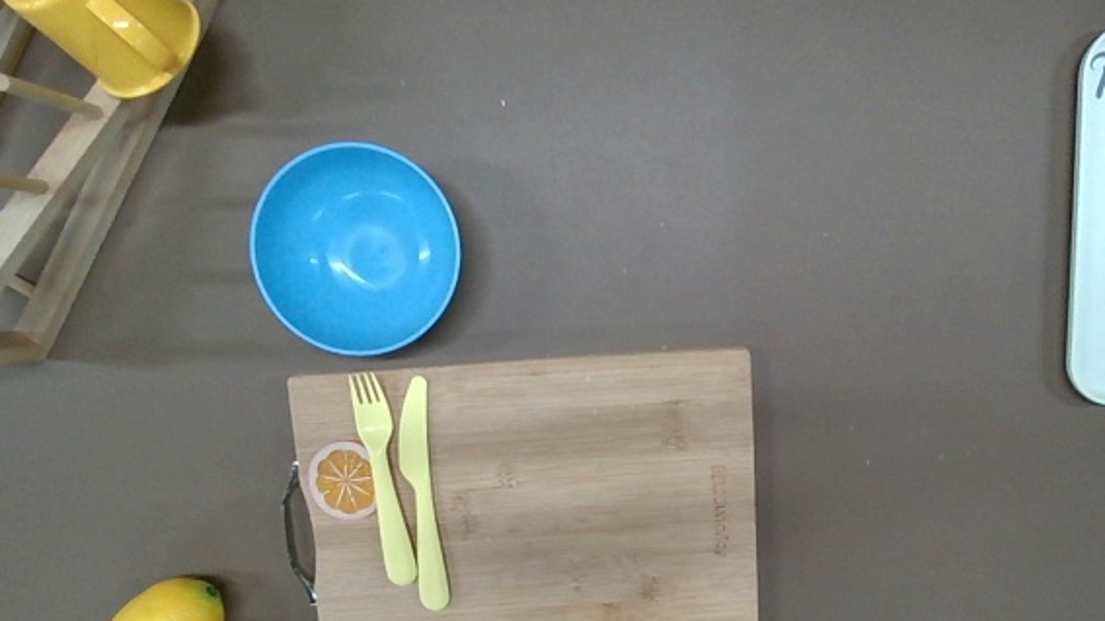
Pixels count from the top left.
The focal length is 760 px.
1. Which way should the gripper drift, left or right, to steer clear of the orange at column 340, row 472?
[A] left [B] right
[B]
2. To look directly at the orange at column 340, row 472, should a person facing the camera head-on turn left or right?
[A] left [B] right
[B]
